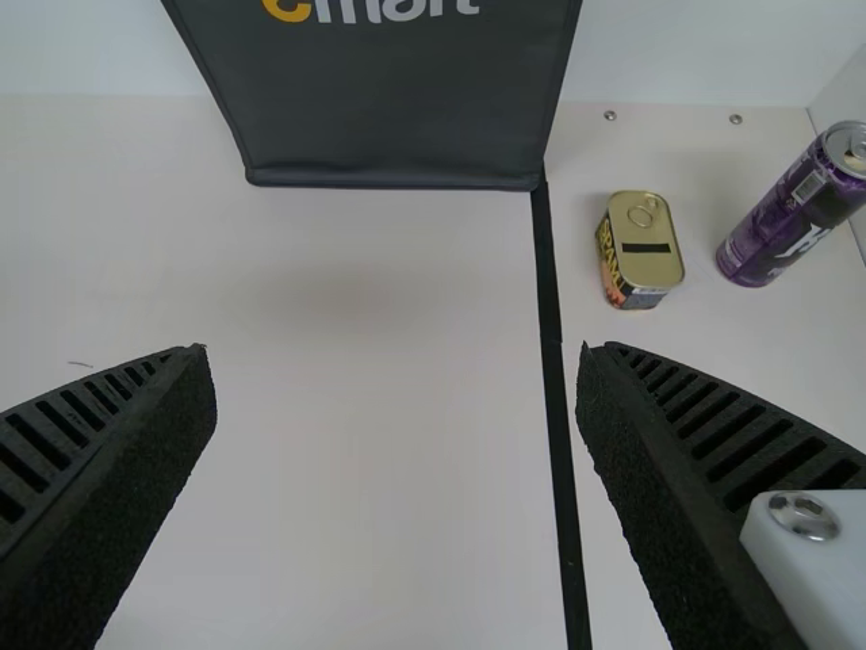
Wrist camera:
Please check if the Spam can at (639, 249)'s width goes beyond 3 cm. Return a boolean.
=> true
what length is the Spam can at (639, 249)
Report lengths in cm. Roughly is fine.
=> 11 cm
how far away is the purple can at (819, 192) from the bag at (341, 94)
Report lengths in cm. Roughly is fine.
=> 38 cm
